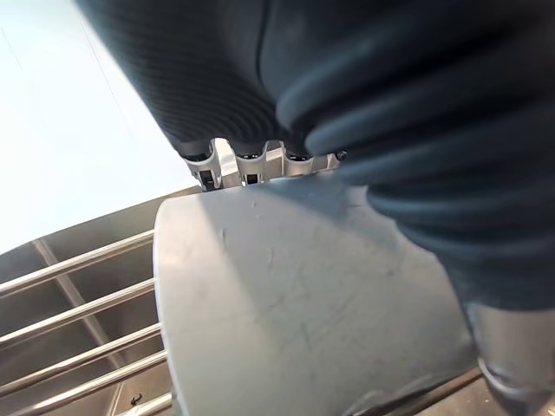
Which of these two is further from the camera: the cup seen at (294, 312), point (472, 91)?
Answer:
The cup seen at (294, 312).
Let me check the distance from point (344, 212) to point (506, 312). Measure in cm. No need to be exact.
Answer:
5 centimetres.
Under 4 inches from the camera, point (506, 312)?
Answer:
Yes.
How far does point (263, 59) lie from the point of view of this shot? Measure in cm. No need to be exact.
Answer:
5 centimetres.
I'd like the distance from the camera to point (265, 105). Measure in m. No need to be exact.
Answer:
0.07 metres.
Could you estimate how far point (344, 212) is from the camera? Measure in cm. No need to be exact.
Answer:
8 centimetres.
